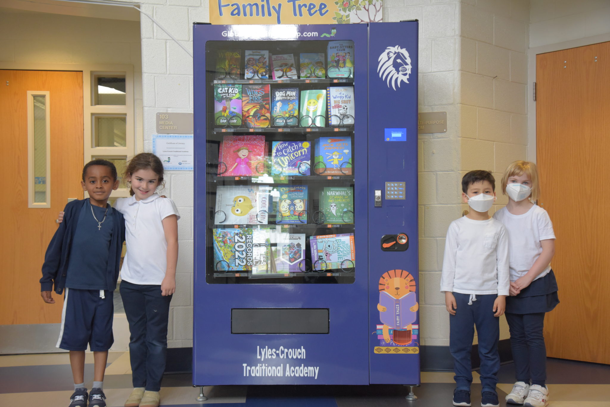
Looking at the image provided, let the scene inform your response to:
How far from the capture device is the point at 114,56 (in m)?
3.71

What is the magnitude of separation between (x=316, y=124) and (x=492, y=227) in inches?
44.9

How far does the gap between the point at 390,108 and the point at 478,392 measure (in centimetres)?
175

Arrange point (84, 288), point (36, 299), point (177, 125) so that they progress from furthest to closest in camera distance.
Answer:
point (36, 299), point (177, 125), point (84, 288)

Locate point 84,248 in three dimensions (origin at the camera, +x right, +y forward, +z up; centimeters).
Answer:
(-120, 237, -24)

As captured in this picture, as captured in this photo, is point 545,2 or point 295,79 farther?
point 545,2

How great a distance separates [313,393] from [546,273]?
1.48m

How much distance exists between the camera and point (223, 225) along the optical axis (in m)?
2.49

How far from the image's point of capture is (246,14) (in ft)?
9.76

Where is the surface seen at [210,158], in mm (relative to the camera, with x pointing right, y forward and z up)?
(-531, 2447, 250)

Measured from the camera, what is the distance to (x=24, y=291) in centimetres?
352

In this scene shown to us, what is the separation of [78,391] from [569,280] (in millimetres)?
3327

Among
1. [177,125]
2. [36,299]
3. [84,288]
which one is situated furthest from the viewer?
[36,299]

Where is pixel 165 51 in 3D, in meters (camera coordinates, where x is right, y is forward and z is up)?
(-0.96, 3.00, 1.04)

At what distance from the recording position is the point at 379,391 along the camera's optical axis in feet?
8.53

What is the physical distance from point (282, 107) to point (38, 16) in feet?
8.30

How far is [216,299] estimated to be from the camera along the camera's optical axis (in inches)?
94.6

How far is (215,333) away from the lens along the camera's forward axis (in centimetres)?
239

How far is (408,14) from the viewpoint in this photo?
10.0 ft

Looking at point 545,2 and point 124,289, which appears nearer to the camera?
point 124,289

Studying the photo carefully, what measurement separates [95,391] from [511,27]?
368cm

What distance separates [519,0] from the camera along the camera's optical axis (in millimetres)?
3324
